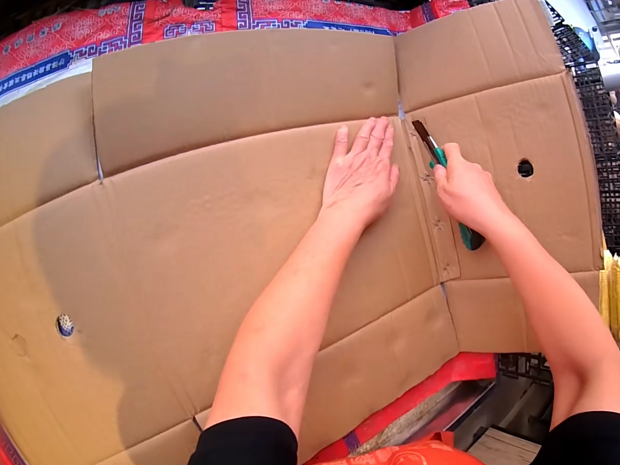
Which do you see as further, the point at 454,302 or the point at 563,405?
the point at 454,302

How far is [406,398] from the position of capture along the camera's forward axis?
0.419m

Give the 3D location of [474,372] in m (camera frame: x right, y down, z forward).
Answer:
(0.273, 0.244, 0.451)

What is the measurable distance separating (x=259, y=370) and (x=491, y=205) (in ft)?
0.896

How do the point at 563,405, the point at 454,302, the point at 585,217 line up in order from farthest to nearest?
1. the point at 454,302
2. the point at 585,217
3. the point at 563,405

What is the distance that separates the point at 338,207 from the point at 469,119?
21.6cm

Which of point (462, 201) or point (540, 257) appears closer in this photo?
point (540, 257)

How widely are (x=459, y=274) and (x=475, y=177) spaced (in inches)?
6.90

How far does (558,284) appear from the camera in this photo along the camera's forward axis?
22.9 centimetres

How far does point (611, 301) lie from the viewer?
1.220 feet

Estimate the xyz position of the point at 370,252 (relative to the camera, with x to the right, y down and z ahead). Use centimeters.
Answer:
(7.8, 2.5, 39.9)

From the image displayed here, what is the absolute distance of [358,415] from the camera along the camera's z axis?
0.364 metres

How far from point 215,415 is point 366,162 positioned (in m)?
0.307

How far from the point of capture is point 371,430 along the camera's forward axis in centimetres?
39.4

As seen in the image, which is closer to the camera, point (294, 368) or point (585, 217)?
point (294, 368)

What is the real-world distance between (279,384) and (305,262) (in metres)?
0.113

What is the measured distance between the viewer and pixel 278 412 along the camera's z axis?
8.40 inches

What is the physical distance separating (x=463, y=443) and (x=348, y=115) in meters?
2.192

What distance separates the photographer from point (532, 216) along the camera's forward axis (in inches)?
13.14

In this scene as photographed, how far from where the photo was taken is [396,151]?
0.418 metres

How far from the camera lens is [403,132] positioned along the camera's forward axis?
419mm

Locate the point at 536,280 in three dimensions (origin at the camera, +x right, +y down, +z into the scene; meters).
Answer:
(0.214, 0.045, 0.242)

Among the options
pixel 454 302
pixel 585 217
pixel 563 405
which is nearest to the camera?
pixel 563 405
